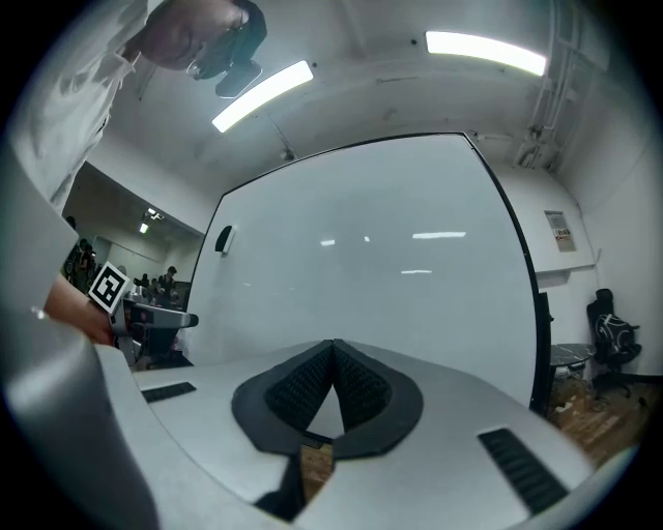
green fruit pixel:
No green fruit visible
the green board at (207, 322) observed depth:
Green board not found
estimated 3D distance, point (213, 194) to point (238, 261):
297.9 cm
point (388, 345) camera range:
29.2 cm
